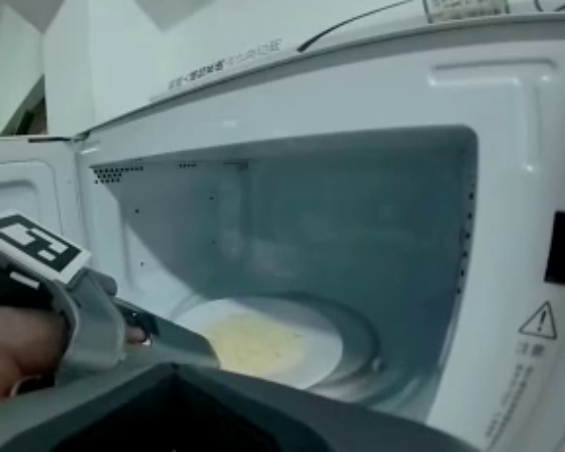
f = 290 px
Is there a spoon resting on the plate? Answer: No, there is no spoon resting on the plate.
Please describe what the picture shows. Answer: The picture shows an open white microwave with a white plate bearing something pale yellow inside it, while a grey gripper and part of a hand appear in the foreground at the lower left.
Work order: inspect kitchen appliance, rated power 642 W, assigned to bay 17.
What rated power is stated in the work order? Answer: The rated power stated in the work order is 642 W.
How long would a straight line from the plate at column 331, row 339 to the spot at pixel column 198, row 353 be (millimeters)? Roughly is fine. Answer: 121
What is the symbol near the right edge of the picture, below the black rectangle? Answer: A triangular warning sign
